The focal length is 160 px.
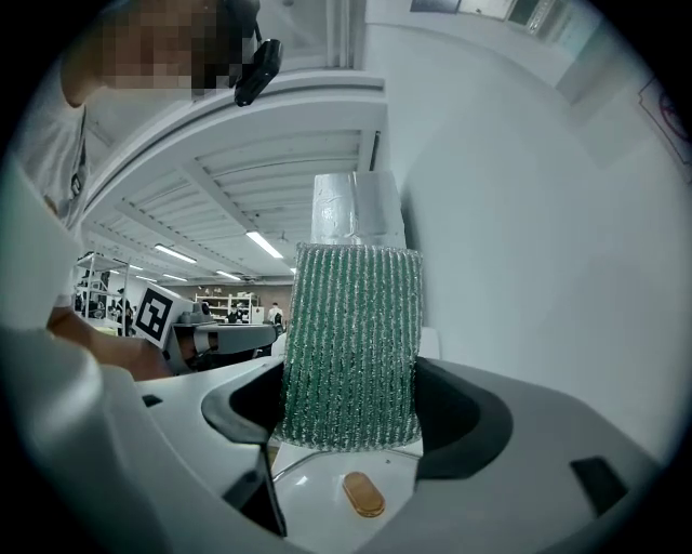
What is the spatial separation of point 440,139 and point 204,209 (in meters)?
3.00

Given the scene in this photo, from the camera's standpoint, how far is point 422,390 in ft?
0.29

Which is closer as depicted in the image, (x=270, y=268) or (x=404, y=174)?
(x=404, y=174)

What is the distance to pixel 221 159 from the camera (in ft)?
4.15

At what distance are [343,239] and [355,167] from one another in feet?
5.11

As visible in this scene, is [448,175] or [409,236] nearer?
[448,175]

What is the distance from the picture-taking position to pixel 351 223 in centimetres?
60.5

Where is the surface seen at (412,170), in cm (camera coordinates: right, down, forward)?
(27.7, -47.0, 61.7)

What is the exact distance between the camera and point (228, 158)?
128.2cm

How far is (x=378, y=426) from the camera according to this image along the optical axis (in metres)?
0.09

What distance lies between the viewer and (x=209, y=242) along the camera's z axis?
114.53 inches

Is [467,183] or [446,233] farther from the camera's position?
[446,233]

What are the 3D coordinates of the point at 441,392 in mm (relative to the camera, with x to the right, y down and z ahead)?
(50, 63, 71)

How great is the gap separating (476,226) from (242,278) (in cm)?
638.2

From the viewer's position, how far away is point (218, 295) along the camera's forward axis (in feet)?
16.93

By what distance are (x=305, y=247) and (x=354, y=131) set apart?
1.75 meters

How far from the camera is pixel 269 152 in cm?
133.7
